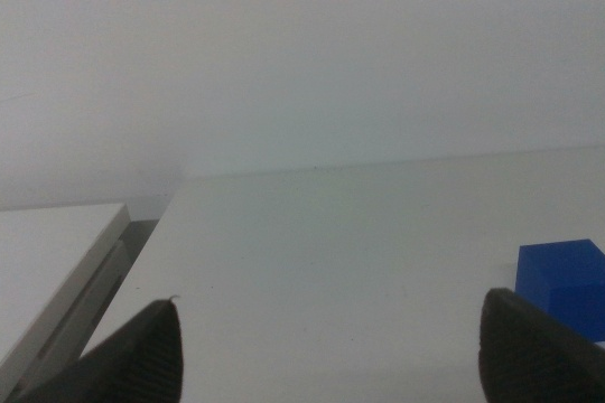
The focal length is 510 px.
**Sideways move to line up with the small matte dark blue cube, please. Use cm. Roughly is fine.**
16 centimeters right

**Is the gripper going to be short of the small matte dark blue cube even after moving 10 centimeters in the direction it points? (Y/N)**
Y

